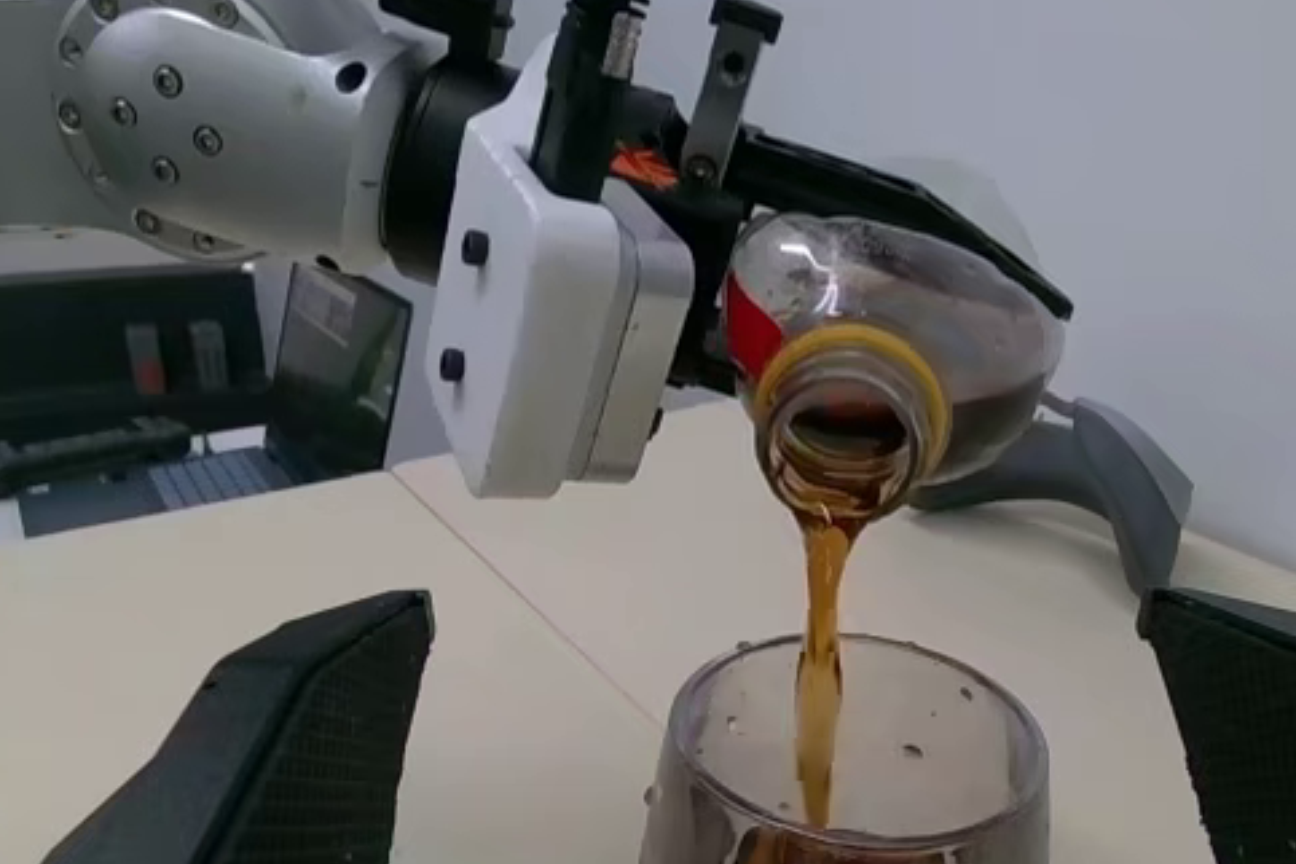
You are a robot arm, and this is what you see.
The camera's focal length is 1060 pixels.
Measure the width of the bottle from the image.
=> Somewhere near 5.7 cm.
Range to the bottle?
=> Somewhere near 16.4 cm.
